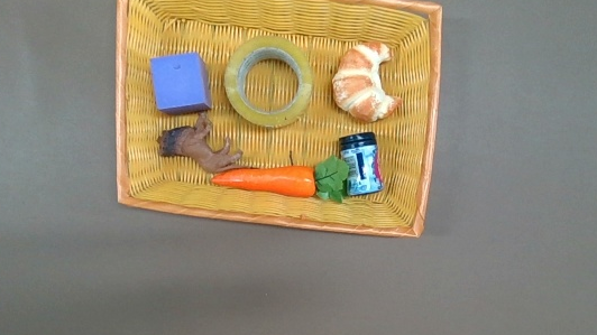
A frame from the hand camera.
So between the tape at (x=259, y=48) and the basket at (x=167, y=14), which one is the smaller item in reality?
(A) the tape (B) the basket
Answer:
A
Which horizontal direction must the basket at (x=167, y=14) itself travel to be centred in the picture?
(A) right (B) left
Answer:
A
Express, in the camera's frame, the shift needed to bring the basket at (x=167, y=14) to the location of the tape at (x=259, y=48): left/right, up/down, forward/back.
(A) 12.2 centimetres to the right / 5.2 centimetres down / 1.2 centimetres back (B) 12.2 centimetres to the right / 5.2 centimetres up / 1.2 centimetres back (C) 12.2 centimetres to the left / 5.2 centimetres down / 1.2 centimetres back (D) 12.2 centimetres to the left / 5.2 centimetres up / 1.2 centimetres back
Answer:
A
